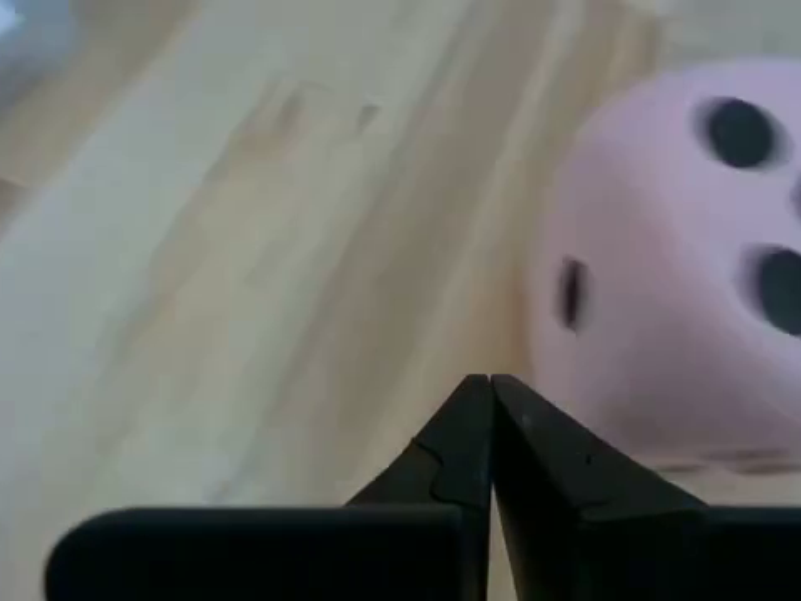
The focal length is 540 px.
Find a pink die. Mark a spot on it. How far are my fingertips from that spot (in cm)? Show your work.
Where the fingertips would meet: pixel (496, 400), depth ≈ 11.0 cm
Pink die: pixel (755, 274), depth ≈ 8.8 cm
Ahead = object depth - fingertip depth = 8.8 - 11.0 = -2.2 cm
Right of the fingertips ≈ 4.0 cm
Down from the fingertips ≈ -2.4 cm
Distance = √(ahead² + right² + down²) = √((-2.2)² + 4.0² + (-2.4)²) = 5.2 cm
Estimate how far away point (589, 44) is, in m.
0.220
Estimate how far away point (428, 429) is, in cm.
7.9
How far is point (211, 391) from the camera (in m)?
0.150
